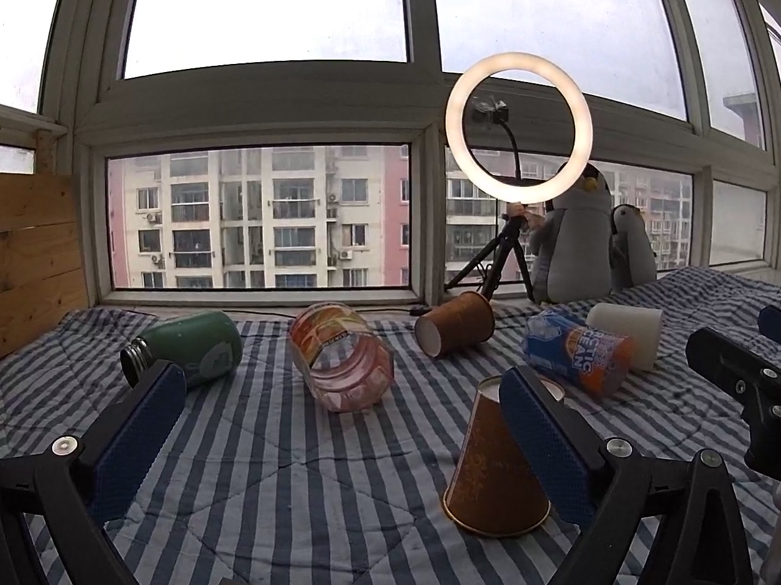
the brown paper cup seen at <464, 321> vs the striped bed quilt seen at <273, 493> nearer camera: the striped bed quilt
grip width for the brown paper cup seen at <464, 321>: 6 centimetres
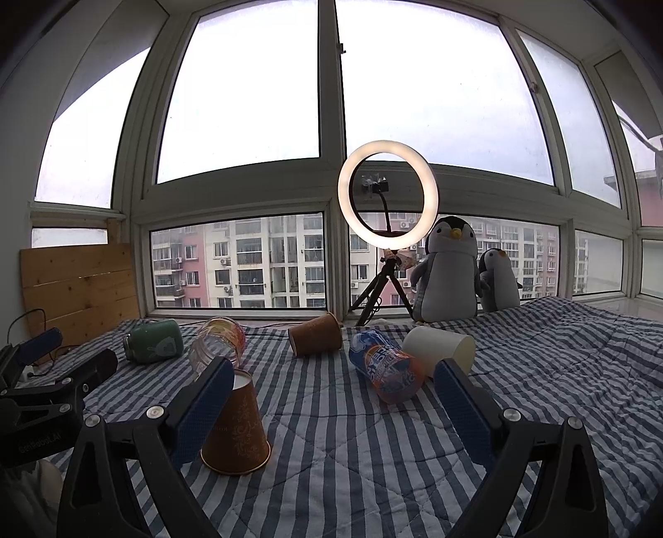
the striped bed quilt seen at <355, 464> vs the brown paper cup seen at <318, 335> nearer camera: the striped bed quilt
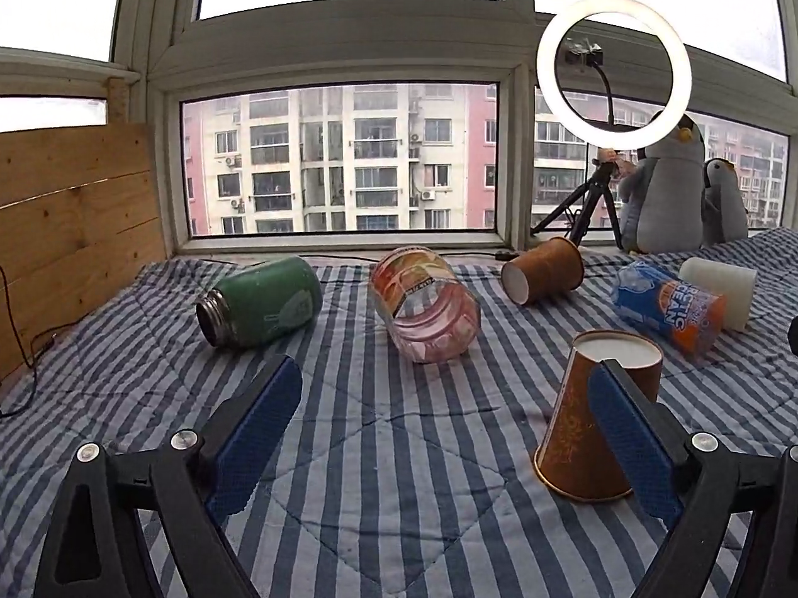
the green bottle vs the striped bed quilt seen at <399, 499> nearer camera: the striped bed quilt
